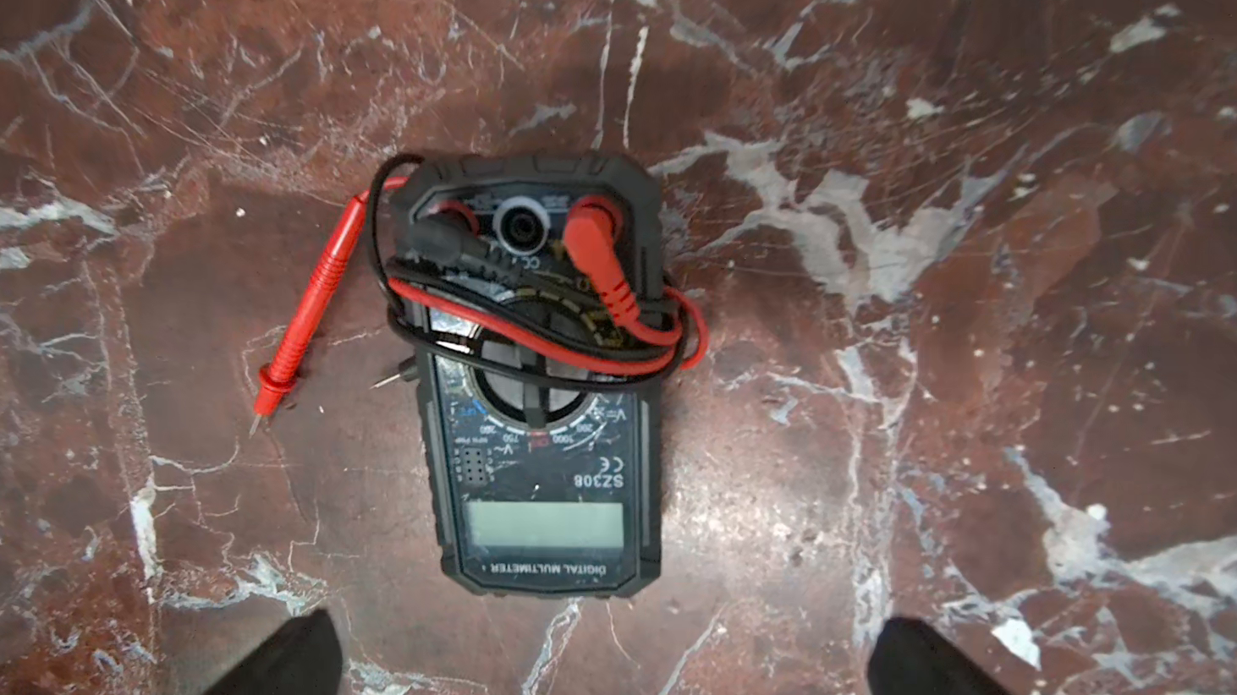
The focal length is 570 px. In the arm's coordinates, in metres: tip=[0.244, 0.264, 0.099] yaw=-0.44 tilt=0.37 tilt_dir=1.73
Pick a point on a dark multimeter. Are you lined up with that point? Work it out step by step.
Dark multimeter: pixel (543, 462)
Where the gripper would land: (653, 478)
Error right in the image ≈ -0.029 m
Error up in the image ≈ 0.005 m
Image right, in the arm's axes = (cos(yaw), sin(yaw)) = (cos(-0.44), sin(-0.44)) = (0.905, -0.426)
Image up, in the arm's axes = (-sin(yaw), cos(yaw)) = (0.426, 0.905)
Move = error right * image right + error up * image up = -0.029 * (0.905, -0.426) + 0.005 * (0.426, 0.905) = (-0.024, 0.017) m
Target = tip + move = (0.244, 0.264) + (-0.024, 0.017) = (0.220, 0.281) m
Length of the move = sqrt((-0.024)^2 + 0.017^2) = 0.029 m
Lined up (within 0.02 m)? 0.029 >= 0.02, so no
